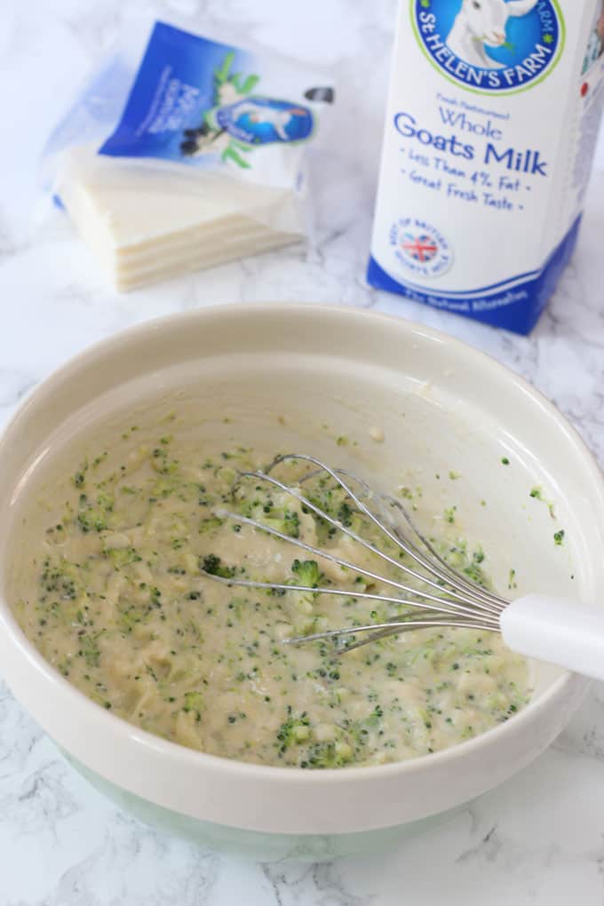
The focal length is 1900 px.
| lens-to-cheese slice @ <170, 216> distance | 874 mm |
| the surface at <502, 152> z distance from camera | 800 mm |
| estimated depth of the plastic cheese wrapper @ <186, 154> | 899 mm |
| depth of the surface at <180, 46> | 937 mm |
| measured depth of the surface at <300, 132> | 914 mm |
